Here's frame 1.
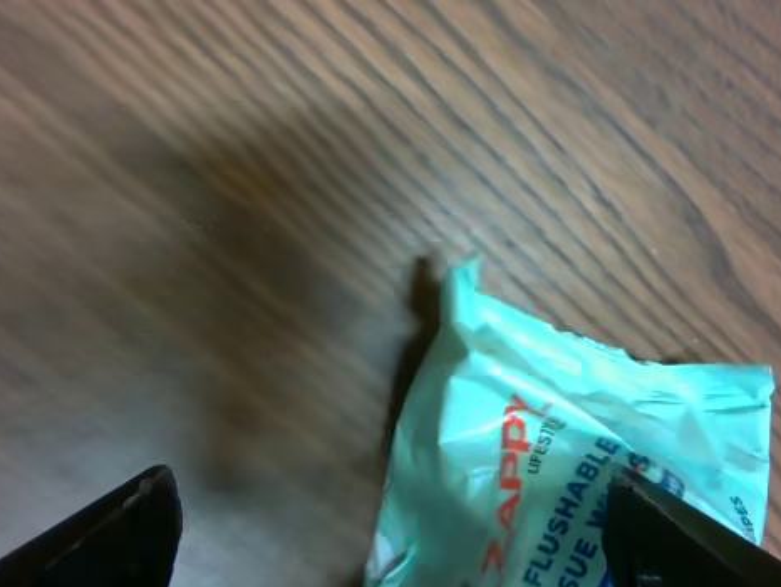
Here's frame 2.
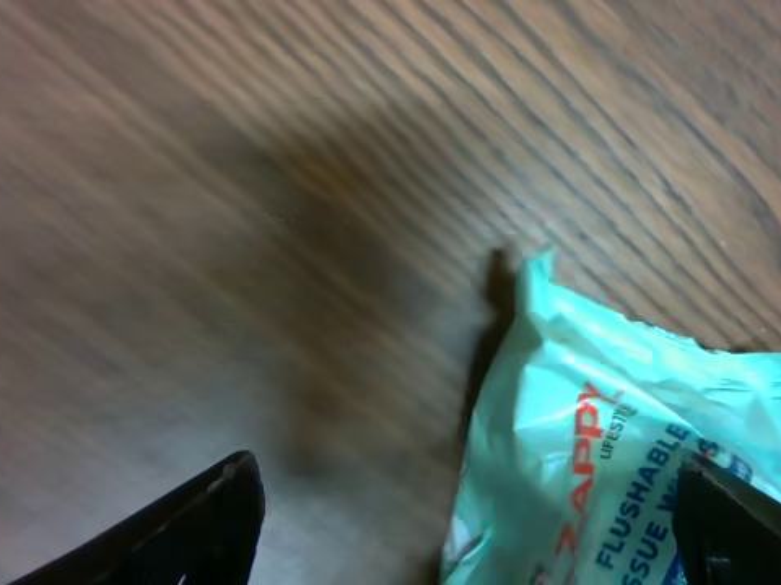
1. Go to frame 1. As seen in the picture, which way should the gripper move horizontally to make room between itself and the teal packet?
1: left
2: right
1
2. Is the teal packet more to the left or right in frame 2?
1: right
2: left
1
